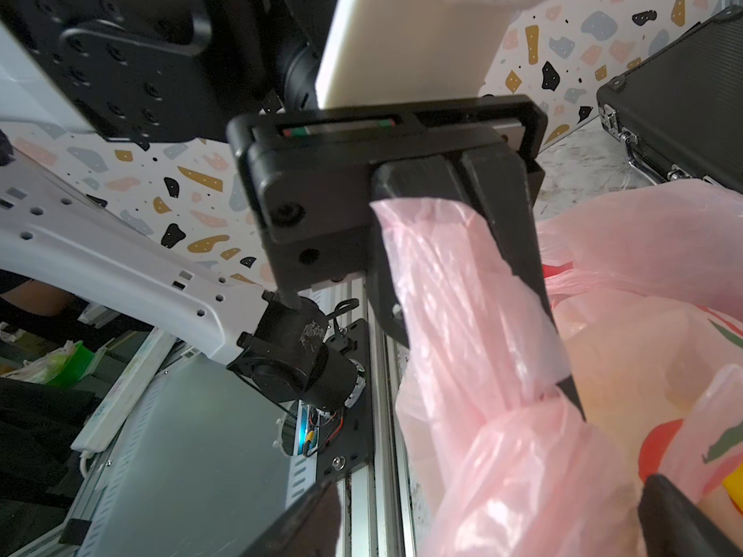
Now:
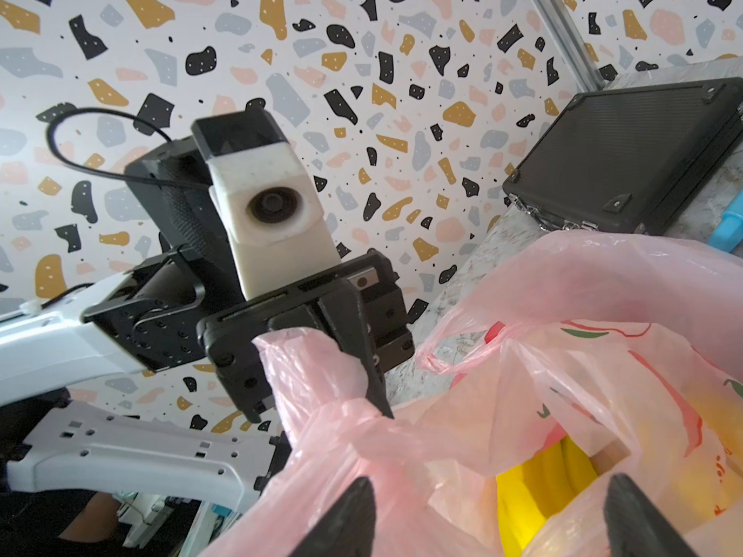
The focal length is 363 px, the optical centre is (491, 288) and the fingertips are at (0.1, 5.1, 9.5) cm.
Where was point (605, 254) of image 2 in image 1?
out of view
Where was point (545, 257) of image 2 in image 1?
[680, 210]
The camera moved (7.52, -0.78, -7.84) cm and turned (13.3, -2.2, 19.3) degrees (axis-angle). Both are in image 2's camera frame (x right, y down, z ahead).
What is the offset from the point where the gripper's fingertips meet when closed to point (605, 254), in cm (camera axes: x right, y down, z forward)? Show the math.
Match in image 1: out of view, so can't triangulate
Estimated depth ≈ 32.1 cm
Right of the camera ≈ 10.0 cm
Down from the camera ≈ -2.8 cm
Offset = (right, down, depth) − fingertips = (10.0, -2.8, 32.1) − (0.1, 5.1, 9.5) = (9.9, -7.9, 22.6) cm
Is that point where the fingertips would close? no
